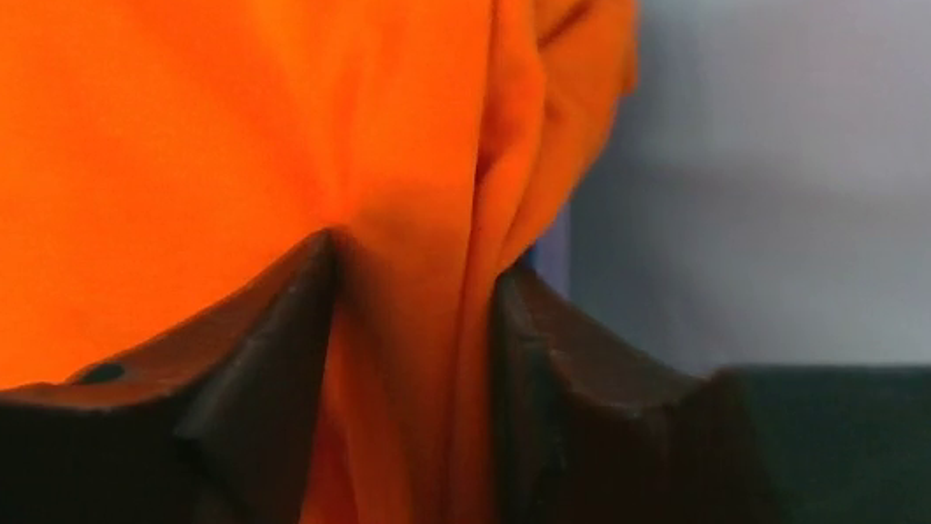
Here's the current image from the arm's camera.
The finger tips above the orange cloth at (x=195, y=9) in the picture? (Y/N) N
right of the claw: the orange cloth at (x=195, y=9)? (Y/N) N
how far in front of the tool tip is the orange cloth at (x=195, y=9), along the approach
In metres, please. roughly 0.05m
